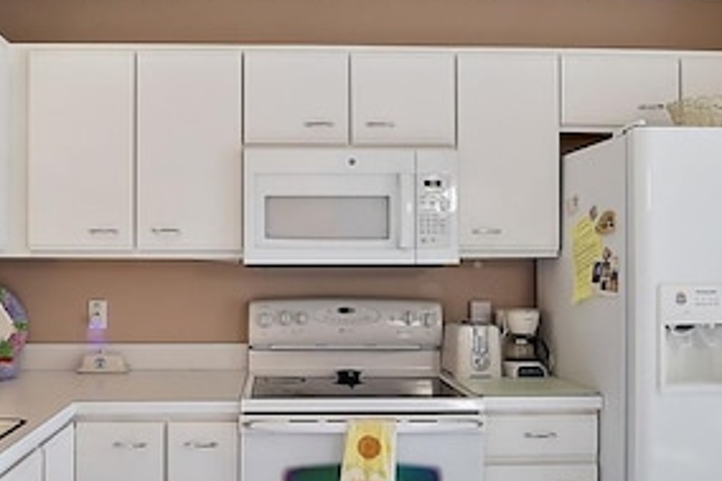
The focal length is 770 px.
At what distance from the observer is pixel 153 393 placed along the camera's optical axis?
261 cm

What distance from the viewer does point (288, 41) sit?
3195mm

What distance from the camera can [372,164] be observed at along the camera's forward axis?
283 centimetres

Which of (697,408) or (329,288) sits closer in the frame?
(697,408)

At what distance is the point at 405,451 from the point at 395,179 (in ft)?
3.22

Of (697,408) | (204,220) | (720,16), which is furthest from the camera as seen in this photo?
(720,16)

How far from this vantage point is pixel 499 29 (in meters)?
3.30

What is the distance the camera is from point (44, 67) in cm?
281

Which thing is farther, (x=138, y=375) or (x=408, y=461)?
(x=138, y=375)

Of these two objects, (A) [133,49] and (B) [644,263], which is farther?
(A) [133,49]

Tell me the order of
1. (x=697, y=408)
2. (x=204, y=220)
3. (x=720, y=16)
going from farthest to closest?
(x=720, y=16)
(x=204, y=220)
(x=697, y=408)

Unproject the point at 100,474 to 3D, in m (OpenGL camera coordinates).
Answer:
(-0.86, -0.77, -2.43)

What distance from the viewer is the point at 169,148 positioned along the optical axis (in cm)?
284

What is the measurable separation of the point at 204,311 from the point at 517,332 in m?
1.27

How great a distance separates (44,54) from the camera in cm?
282

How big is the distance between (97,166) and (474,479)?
1743 millimetres

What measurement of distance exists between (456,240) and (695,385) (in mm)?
936

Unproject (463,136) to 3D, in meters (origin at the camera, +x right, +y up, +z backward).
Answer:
(0.38, 0.39, -2.95)

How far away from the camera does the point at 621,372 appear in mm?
2482

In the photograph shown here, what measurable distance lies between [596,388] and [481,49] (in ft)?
4.31

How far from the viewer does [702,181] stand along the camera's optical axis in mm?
2435

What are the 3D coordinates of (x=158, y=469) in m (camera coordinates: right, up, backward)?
(-0.67, -0.76, -2.45)

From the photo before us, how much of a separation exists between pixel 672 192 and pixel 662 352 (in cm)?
49
